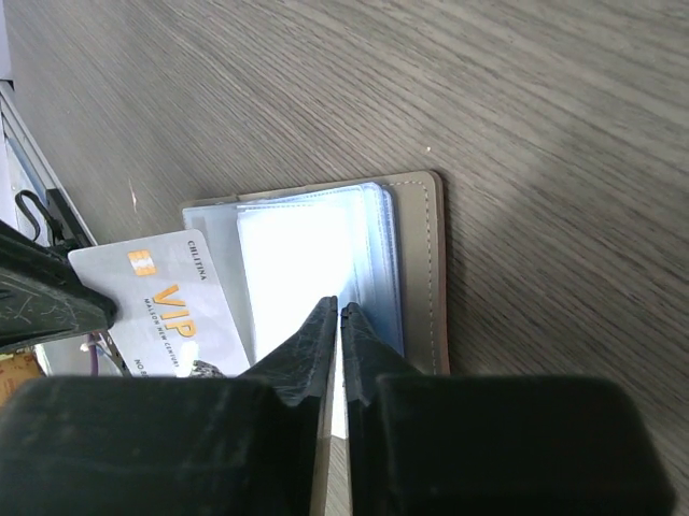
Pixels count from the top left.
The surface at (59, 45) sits 33 centimeters from the camera.
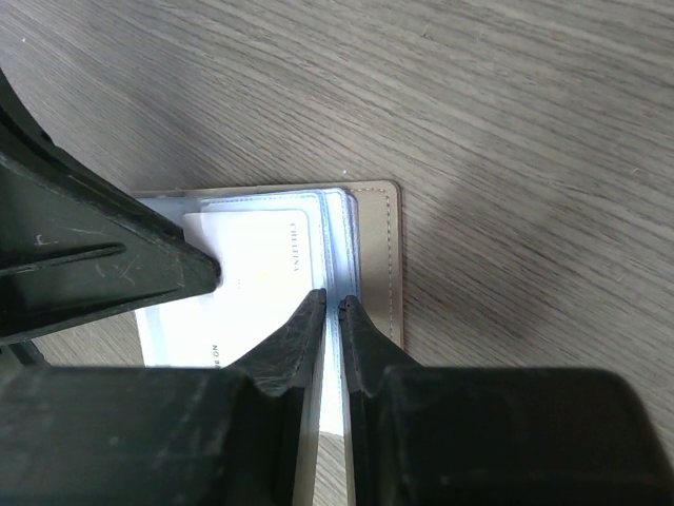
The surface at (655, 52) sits 10 centimeters from the camera.
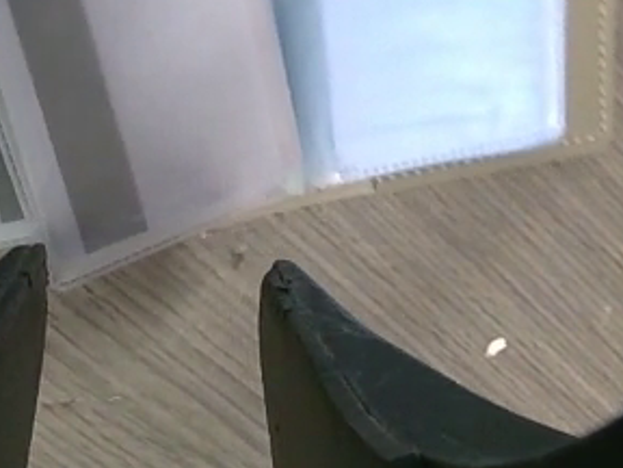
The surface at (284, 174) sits 17 centimeters from the camera.
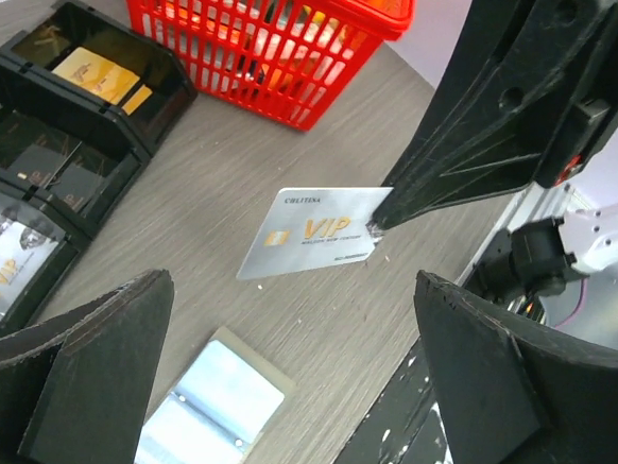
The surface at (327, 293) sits 53 centimeters from the camera.
